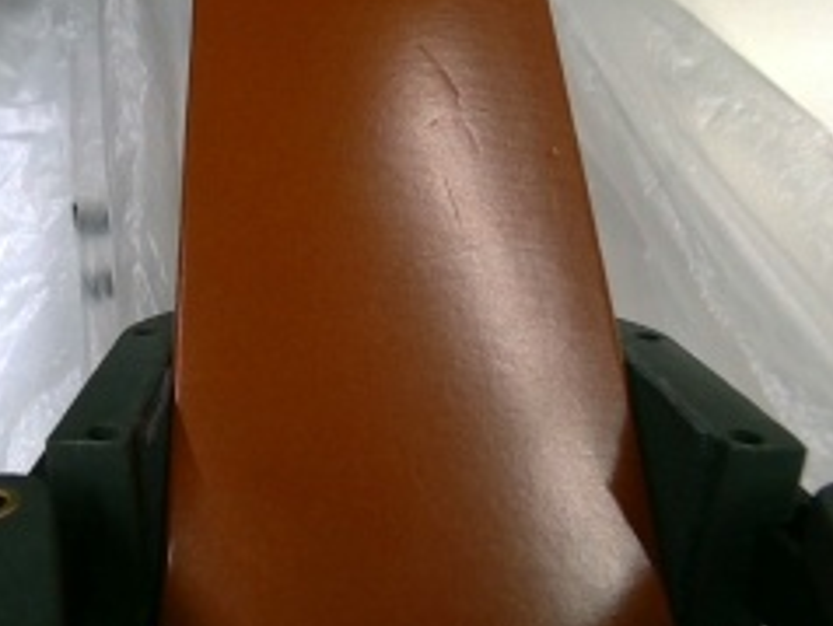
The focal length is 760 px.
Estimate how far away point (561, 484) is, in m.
0.081
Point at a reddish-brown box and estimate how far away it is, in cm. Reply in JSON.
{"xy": [386, 326], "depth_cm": 8.9}
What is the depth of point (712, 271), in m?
0.184
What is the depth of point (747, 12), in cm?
22.8
